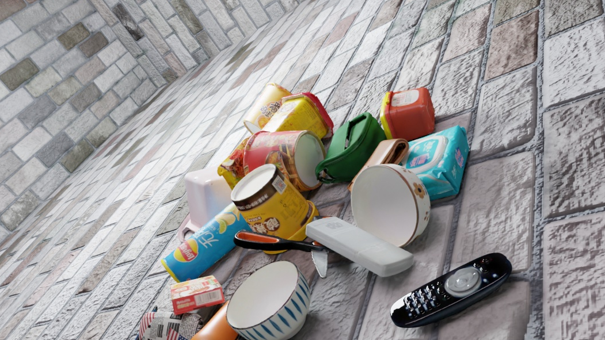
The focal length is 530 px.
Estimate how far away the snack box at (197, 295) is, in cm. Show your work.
Edges: (171, 300), (222, 287)
Actual size parallel to the image plane ≈ 8.2 cm
Size in pixels = √((222 - 171)² + (300 - 287)²) = 53 px
Depth = focal length × actual size / size in pixels = 530 × 8.2 / 53 = 82.0 cm
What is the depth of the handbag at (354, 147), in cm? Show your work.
Edges: (374, 117), (321, 182)
Actual size parallel to the image plane ≈ 15.0 cm
Size in pixels = √((374 - 321)² + (182 - 117)²) = 84 px
Depth = focal length × actual size / size in pixels = 530 × 15.0 / 84 = 94.6 cm
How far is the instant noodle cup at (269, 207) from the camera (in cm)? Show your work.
Edges: (243, 177), (303, 240)
Actual size parallel to the image plane ≈ 14.7 cm
Size in pixels = √((303 - 243)² + (240 - 177)²) = 87 px
Depth = focal length × actual size / size in pixels = 530 × 14.7 / 87 = 89.6 cm
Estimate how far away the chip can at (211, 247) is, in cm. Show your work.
Edges: (170, 275), (242, 216)
Actual size parallel to the image plane ≈ 17.3 cm
Size in pixels = √((242 - 170)² + (275 - 216)²) = 93 px
Depth = focal length × actual size / size in pixels = 530 × 17.3 / 93 = 98.6 cm
